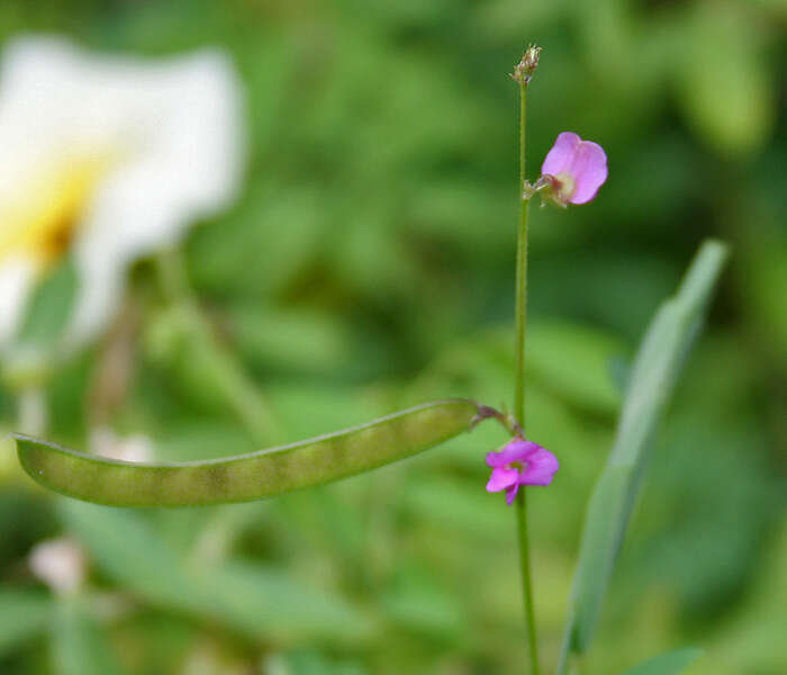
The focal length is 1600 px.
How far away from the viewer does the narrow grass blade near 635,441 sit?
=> approx. 172 millimeters
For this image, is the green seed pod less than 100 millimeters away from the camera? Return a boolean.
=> false
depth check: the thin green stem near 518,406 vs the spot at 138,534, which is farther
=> the spot at 138,534
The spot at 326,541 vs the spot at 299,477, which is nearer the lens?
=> the spot at 299,477
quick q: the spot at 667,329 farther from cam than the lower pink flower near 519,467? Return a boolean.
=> true
